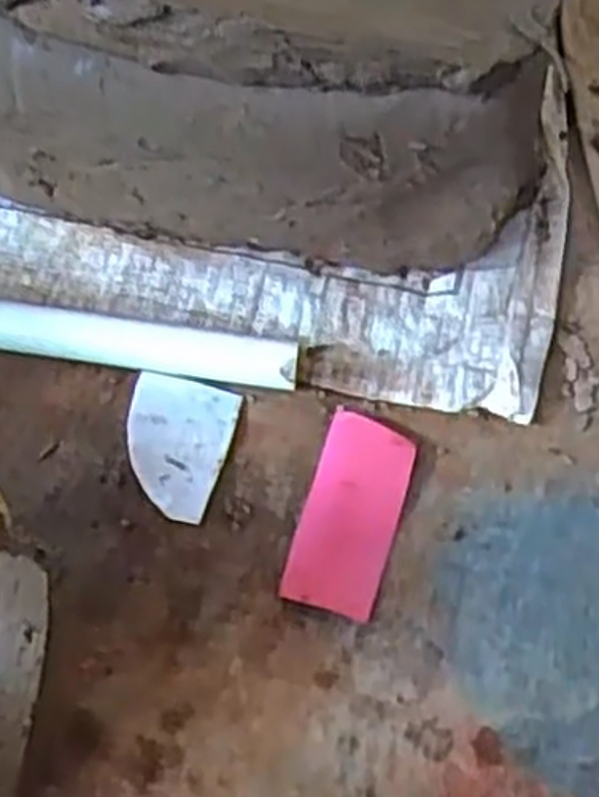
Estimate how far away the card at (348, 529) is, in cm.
52.2
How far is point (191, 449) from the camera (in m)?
0.540
